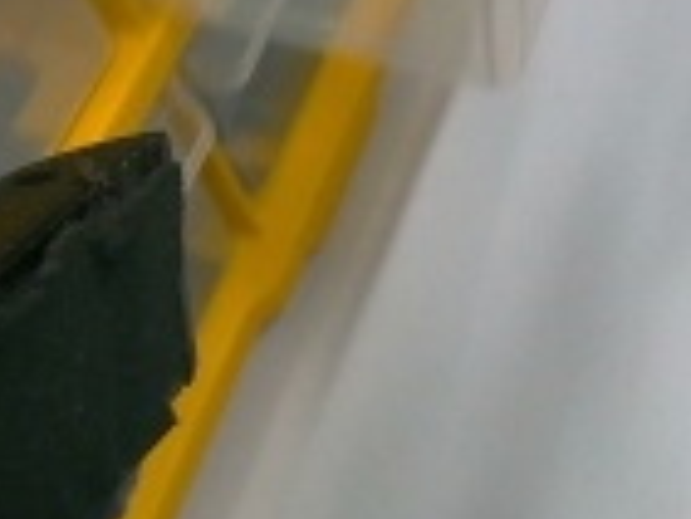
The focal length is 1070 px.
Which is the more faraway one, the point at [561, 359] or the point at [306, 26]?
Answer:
the point at [561, 359]
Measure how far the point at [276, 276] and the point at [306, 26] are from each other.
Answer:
~11.0 cm
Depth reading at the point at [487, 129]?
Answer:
~35.4 cm
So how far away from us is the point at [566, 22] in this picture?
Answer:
~36.7 cm
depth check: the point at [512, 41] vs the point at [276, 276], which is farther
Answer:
the point at [276, 276]
